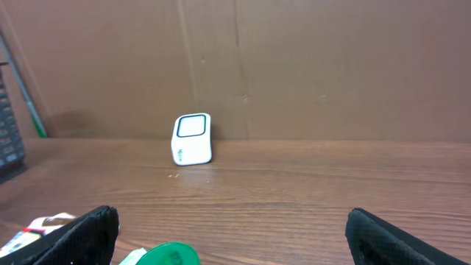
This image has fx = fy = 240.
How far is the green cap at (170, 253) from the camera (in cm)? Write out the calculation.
Real size ≈ 5.0 cm
Edge pixels: (146, 253), (196, 253)
Size in the image = 196 − 146 = 50 px
Depth = focal length × real size / size in the image = 240 × 5.0 / 50 = 24.0 cm
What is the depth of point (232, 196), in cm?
43.3
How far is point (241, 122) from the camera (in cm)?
65.1
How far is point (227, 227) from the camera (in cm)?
36.5
